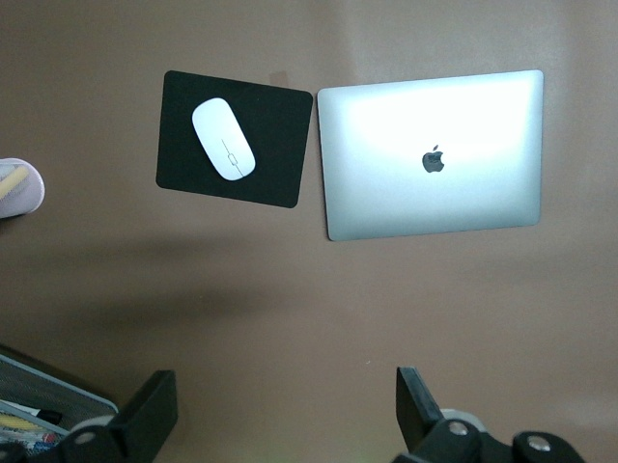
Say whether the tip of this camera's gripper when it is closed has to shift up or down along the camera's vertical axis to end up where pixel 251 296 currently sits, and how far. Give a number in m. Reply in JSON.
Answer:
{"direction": "down", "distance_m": 0.030}

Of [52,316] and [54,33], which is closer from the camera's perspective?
[54,33]

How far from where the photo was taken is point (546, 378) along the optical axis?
0.582 m

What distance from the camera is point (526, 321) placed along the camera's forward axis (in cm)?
56.5

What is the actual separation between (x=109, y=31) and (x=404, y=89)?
1.324 ft

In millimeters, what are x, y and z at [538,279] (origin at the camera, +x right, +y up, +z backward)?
(336, -65, -552)

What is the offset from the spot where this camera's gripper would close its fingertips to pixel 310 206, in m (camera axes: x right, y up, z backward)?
(0.008, 0.103, -0.374)

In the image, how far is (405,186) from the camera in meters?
0.525

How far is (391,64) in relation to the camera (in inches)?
19.64

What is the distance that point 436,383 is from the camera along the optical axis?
0.588m

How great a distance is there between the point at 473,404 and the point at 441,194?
1.128 feet

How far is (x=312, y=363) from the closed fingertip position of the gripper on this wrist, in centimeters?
44.4

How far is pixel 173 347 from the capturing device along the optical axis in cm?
58.6

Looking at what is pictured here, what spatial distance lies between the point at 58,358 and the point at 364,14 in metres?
0.689

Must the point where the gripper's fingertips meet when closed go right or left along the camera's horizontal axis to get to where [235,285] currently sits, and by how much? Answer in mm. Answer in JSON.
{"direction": "left", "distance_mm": 105}

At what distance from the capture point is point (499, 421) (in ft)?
1.962

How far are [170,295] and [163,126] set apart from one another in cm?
24.9

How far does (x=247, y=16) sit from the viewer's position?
0.492 meters

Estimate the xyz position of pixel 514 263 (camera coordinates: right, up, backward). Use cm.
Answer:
(29.8, -4.2, -54.8)

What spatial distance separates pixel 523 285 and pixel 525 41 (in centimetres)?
33.8

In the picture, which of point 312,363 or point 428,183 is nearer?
point 428,183

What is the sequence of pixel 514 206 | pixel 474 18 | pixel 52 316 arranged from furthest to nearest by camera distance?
pixel 52 316 → pixel 514 206 → pixel 474 18

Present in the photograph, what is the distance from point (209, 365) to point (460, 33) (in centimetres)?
60.2

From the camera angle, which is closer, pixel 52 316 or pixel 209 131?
pixel 209 131

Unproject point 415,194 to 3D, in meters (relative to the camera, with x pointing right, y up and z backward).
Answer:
(0.146, 0.058, -0.526)

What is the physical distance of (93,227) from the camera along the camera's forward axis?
0.552 meters

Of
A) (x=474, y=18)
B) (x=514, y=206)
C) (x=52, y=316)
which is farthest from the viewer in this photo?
(x=52, y=316)
